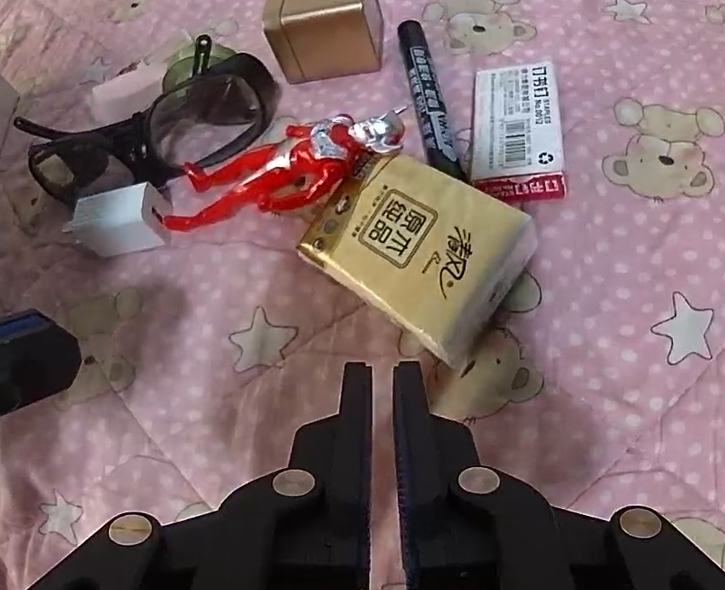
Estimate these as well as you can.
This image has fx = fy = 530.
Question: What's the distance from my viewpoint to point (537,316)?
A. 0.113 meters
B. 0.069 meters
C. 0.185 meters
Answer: C.

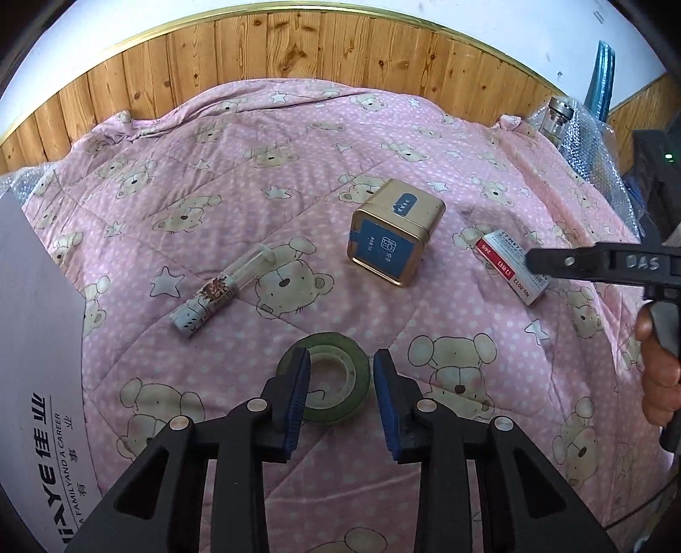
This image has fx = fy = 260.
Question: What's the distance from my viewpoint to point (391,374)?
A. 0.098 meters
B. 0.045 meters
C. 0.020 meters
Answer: A.

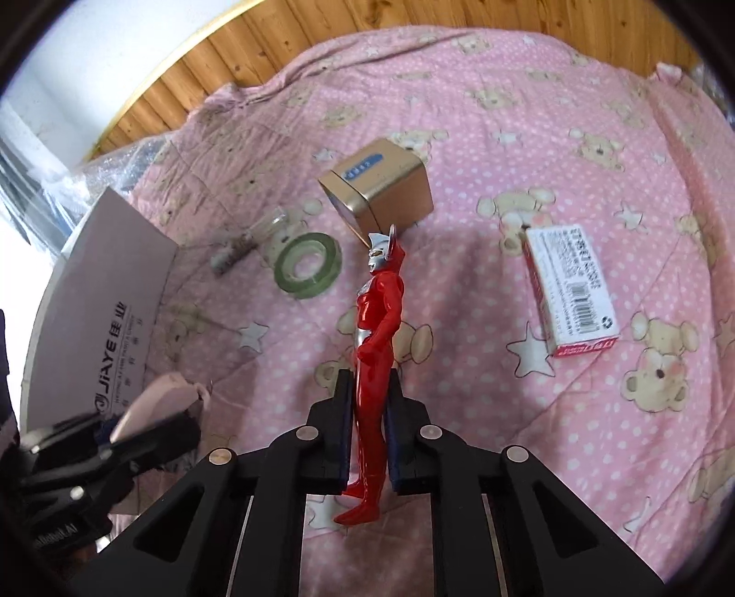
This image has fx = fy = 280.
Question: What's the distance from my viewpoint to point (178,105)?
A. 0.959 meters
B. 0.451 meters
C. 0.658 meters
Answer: B.

